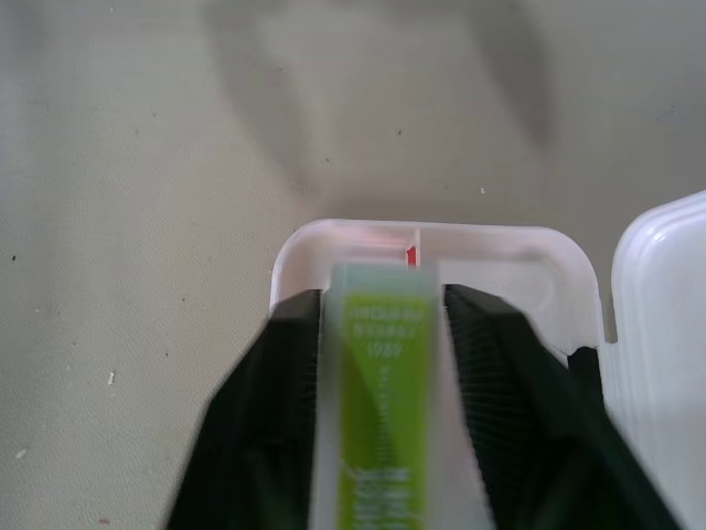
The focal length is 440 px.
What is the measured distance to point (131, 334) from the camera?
119mm

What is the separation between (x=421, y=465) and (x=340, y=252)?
63mm

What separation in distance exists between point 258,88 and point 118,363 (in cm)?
9.1

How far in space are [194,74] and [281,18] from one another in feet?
0.112

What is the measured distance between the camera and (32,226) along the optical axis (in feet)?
0.402

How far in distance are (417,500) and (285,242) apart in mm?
74

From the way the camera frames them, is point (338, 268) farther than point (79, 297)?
No

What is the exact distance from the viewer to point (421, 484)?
8.3cm

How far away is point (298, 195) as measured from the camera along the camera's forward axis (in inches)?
5.10

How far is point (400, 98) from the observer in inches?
5.40

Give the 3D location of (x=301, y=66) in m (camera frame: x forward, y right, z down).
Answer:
(0.137, -0.014, -0.063)

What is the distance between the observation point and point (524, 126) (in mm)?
135

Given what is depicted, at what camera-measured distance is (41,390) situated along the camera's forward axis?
11.4 centimetres

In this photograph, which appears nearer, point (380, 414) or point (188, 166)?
point (380, 414)

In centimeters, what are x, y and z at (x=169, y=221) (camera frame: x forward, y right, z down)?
(12.7, -5.2, -1.3)

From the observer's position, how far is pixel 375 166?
13.2 centimetres

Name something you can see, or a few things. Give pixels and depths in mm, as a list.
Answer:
- lime-green highlighter [381,421]: 84 mm
